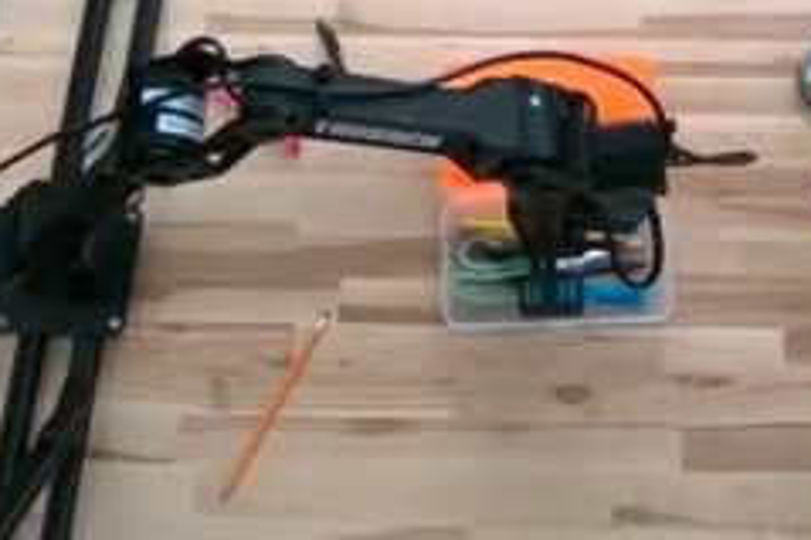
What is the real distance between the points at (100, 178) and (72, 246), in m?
0.144
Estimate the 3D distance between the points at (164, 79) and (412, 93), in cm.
16.8
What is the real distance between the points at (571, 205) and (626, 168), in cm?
7.6
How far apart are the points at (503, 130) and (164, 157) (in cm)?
23.1
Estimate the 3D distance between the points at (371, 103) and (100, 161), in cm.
21.8
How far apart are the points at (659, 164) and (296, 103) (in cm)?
28.0
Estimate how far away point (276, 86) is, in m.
0.711
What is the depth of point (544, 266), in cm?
91.1
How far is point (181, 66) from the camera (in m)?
0.753
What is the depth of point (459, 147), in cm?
76.6
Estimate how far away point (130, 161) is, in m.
0.721
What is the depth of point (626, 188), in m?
0.841
